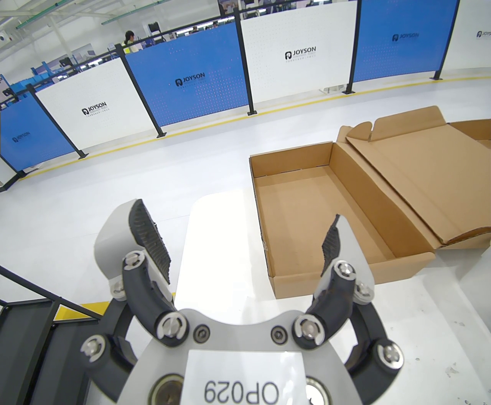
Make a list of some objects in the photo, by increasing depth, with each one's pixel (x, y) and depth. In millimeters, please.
open brown cardboard box: [299, 192]; 423 mm
black barrier post: [236, 14]; 1882 mm
black barrier post: [120, 51]; 1990 mm
white barrier panel: [289, 52]; 2145 mm
blue barrier panel: [200, 73]; 2201 mm
white barrier panel: [101, 104]; 2326 mm
black barrier post: [348, 91]; 2432 mm

